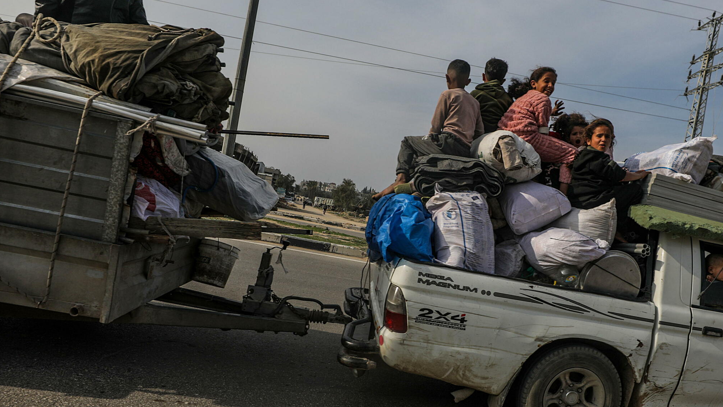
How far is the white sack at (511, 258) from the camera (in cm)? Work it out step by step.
Opposite edges: (511, 239), (511, 277)
True size ~ 29.7 cm
Size in pixels = 277 - 239 = 38 px
Focal length ~ 570 px
Distance = focal length * true size / size in pixels = 570 * 29.7 / 38 = 445.5 cm
